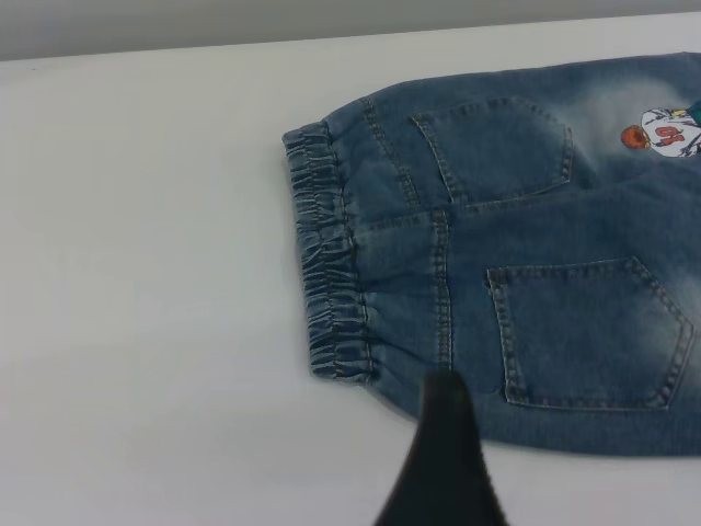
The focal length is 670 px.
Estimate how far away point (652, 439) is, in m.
0.457
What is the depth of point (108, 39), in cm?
70.9
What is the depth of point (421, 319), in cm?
49.5
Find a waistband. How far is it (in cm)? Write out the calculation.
Location: (329, 263)
Opposite edges: (300, 257), (355, 250)
Apparent size = √((355 - 300)² + (257 - 250)²) = 55 px
Physical size ≈ 4.3 cm
Depth = focal length × physical size / apparent size = 670 × 4.3 / 55 = 52.4 cm
